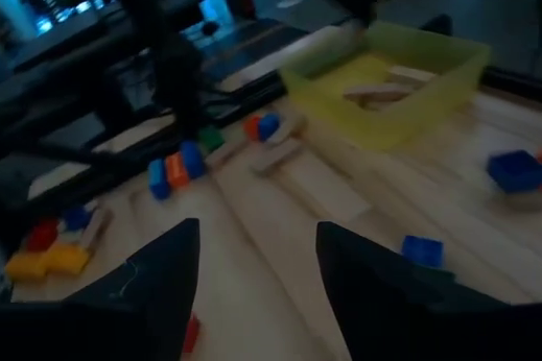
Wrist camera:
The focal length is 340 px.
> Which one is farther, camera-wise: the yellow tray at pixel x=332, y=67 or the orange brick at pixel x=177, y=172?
It would be the yellow tray.
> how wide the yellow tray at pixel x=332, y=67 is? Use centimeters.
The yellow tray at pixel x=332, y=67: about 28.3 centimeters.
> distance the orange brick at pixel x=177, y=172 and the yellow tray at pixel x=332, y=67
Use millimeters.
Somewhere around 357 millimeters.
